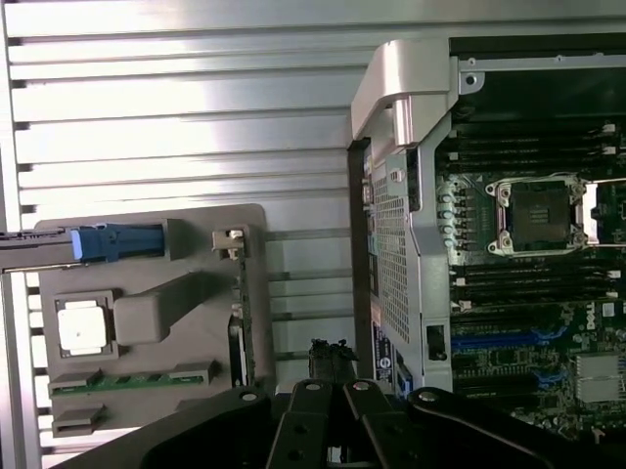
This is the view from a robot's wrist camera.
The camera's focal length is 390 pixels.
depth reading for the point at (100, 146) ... 37 cm
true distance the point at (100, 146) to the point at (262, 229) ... 18 cm
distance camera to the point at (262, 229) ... 37 cm
